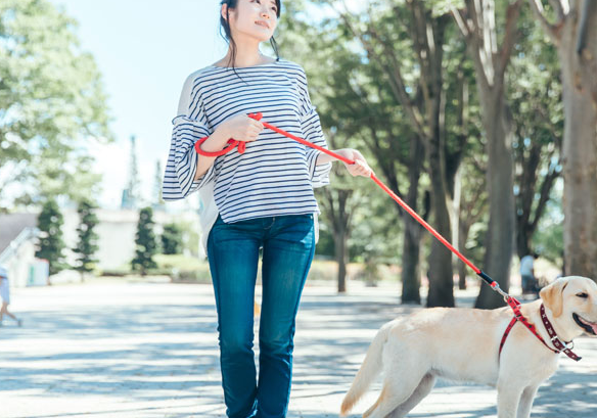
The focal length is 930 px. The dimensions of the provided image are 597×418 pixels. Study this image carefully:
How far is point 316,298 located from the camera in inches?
1410

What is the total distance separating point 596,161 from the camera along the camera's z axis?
14582 mm

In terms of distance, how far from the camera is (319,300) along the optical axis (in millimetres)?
33301

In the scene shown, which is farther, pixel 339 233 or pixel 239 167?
pixel 339 233

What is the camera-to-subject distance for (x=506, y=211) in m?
18.8

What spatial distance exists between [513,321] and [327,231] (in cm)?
6574

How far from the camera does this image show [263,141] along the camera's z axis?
471 centimetres

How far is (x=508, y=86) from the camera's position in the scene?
29176 millimetres

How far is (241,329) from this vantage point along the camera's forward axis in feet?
15.2

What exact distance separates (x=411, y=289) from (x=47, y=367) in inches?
703

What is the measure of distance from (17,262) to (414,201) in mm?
28013

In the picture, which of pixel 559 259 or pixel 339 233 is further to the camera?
pixel 559 259

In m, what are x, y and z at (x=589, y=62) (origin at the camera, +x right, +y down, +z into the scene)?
(4.55, -2.29, 14.36)

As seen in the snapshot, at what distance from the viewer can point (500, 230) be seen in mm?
18836

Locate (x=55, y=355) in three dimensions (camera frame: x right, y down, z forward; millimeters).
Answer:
(-3277, 1976, 12635)

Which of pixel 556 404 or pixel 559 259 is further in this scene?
pixel 559 259

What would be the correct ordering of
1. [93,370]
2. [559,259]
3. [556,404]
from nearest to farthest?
1. [556,404]
2. [93,370]
3. [559,259]

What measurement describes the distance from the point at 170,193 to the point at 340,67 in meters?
25.1

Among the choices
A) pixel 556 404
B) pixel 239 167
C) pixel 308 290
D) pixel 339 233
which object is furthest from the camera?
pixel 308 290

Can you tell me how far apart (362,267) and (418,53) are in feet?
145

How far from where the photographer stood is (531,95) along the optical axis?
29.9 meters

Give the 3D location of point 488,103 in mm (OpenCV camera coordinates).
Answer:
(3759, -2087, 18272)

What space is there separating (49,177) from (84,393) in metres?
30.5
